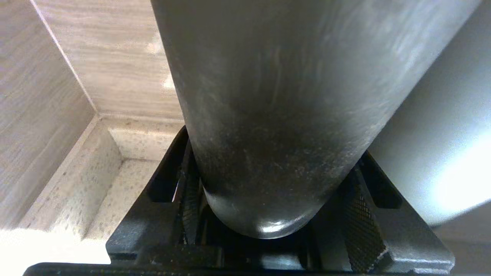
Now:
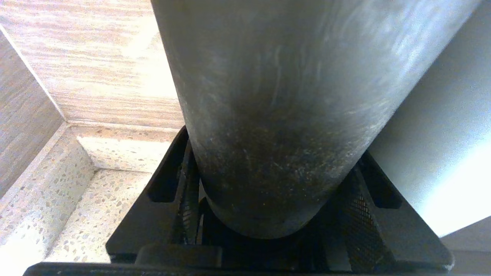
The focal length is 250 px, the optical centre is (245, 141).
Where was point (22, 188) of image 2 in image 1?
[64, 173]
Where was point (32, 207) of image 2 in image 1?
[74, 190]
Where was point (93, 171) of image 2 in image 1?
[121, 161]
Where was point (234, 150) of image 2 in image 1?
on the gripper
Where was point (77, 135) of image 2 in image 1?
[108, 127]
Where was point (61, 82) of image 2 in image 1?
[96, 77]
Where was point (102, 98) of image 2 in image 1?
[132, 92]
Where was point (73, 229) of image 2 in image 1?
[106, 212]
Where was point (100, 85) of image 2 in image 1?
[132, 80]
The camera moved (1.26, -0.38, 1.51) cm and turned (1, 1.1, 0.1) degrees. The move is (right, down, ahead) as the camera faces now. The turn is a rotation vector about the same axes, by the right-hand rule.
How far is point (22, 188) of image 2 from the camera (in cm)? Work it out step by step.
In image 1: (64, 173)
Lens distortion: small
Without the rotation = (64, 173) rotated by (-1, -1.1, -0.1) degrees = (56, 178)
Shift in x = 56 - 22 = 34 px
Pixels from centre = 56 - 245 = -189 px
Depth = (focal length * move right - pixels from centre * move ahead) / shift = (250 * 1.26 - (-189) * 1.51) / 34 = (315 - (-285.39)) / 34 = 600.39 / 34 = 17.7 cm
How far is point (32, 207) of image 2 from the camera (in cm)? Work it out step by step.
In image 1: (74, 190)
Lens distortion: small
Without the rotation = (74, 190) rotated by (-1, -1.1, -0.1) degrees = (66, 196)
Shift in x = 66 - 32 = 34 px
Pixels from centre = 66 - 245 = -179 px
Depth = (focal length * move right - pixels from centre * move ahead) / shift = (250 * 1.26 - (-179) * 1.51) / 34 = (315 - (-270.29)) / 34 = 585.29 / 34 = 17.2 cm
